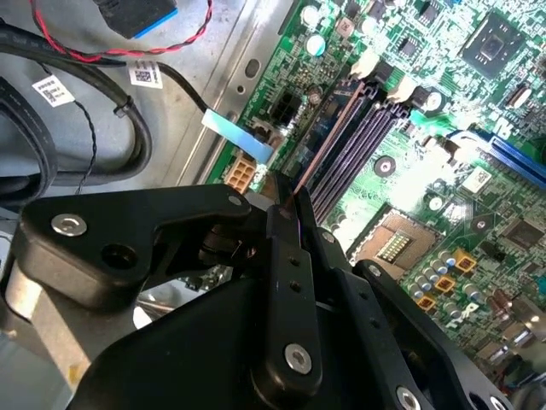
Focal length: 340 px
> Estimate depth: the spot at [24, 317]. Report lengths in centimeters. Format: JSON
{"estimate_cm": 7.0}
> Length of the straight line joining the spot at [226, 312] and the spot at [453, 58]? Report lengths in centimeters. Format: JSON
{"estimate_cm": 15.8}
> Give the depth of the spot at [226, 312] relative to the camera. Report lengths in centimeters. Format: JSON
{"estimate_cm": 7.4}
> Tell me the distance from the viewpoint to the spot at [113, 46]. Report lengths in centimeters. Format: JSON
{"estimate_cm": 16.1}
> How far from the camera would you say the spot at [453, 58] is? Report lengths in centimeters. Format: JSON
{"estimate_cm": 15.9}
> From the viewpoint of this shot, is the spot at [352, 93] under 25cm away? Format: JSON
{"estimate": true}
